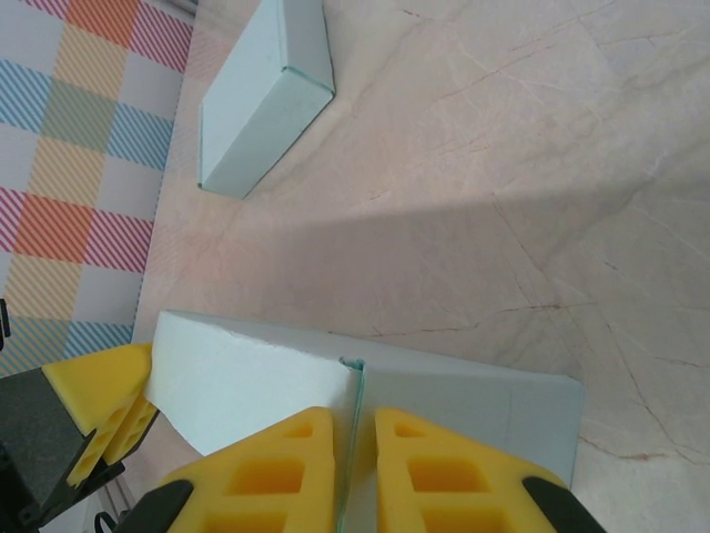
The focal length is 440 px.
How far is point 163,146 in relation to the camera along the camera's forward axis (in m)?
0.730

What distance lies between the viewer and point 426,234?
0.219 metres

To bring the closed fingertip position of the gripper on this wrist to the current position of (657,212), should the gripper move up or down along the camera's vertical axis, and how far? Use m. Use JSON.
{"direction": "up", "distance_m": 0.053}

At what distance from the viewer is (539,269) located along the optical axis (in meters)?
0.170

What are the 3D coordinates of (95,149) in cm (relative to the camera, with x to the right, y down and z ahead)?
(-39.2, -18.3, 66.7)

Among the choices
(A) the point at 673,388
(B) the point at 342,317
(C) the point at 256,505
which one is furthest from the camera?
(B) the point at 342,317

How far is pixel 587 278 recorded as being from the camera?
0.155 m

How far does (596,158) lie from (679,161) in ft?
0.087

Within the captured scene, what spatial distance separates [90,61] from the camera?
0.659 meters

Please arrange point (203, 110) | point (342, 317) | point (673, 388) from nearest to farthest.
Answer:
point (673, 388) → point (342, 317) → point (203, 110)

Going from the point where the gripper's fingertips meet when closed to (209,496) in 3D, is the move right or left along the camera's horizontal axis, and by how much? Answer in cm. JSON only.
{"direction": "left", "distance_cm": 2.1}

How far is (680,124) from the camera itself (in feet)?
0.460

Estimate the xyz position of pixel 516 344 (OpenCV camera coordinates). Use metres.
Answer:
(0.066, 0.030, 0.172)

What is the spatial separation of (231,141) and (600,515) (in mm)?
322

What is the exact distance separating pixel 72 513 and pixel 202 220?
50.0 cm

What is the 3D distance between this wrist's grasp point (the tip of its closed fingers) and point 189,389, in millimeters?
87

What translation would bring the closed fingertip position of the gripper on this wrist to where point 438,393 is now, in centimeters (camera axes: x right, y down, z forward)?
(1.9, -0.6, 0.8)

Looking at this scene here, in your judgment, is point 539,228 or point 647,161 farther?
point 539,228

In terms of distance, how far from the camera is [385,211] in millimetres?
247

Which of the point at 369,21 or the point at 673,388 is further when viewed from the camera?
the point at 369,21

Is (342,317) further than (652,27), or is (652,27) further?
(342,317)

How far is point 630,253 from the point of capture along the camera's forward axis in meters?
0.145

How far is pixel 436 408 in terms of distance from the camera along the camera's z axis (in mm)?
100

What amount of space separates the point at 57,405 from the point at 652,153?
244mm

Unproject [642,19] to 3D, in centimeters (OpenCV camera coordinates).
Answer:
(10.5, -8.9, 15.5)

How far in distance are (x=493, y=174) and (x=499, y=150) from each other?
0.037ft

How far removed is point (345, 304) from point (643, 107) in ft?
0.562
